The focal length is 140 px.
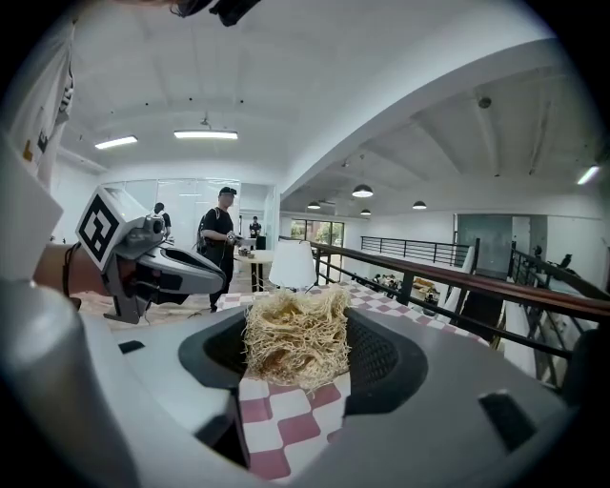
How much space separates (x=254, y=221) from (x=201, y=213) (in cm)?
144.7

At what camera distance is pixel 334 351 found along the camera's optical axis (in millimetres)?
69

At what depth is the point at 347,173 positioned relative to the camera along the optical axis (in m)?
4.701

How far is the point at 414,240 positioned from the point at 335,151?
219.27 inches

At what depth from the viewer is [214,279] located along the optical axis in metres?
0.157

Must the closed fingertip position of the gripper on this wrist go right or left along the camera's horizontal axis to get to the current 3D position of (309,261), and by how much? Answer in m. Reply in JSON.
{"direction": "right", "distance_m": 0.038}

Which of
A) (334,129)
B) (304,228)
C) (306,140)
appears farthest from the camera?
(304,228)

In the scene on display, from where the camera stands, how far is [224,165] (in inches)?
121.47

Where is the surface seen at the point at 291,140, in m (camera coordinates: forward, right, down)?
(3.047, -0.255, -2.353)

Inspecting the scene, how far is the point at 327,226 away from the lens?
6504 millimetres

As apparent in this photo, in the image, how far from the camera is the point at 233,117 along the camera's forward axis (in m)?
2.374

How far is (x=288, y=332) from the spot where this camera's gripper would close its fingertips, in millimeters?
40

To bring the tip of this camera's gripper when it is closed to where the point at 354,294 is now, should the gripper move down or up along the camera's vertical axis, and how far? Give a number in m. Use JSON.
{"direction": "down", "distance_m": 0.320}

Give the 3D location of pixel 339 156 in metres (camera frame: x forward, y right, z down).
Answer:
(1.688, 0.491, -1.067)

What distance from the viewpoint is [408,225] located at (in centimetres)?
536.7

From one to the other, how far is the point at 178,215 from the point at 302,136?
342.2 centimetres

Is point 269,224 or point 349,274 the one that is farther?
point 269,224

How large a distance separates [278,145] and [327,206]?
3.424m

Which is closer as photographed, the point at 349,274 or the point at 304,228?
the point at 349,274

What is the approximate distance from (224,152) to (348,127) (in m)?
3.112

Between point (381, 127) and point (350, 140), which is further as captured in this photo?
point (350, 140)

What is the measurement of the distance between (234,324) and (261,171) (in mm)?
3905

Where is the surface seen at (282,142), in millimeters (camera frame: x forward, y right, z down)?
(3310, -498, -2503)

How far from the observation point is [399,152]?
3.188m

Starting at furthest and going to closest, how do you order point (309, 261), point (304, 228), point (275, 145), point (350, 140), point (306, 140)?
point (304, 228) > point (275, 145) > point (306, 140) > point (350, 140) > point (309, 261)

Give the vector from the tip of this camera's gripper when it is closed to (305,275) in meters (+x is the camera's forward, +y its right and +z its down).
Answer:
(0.464, 0.021, 0.096)

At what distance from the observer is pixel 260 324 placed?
0.211 feet
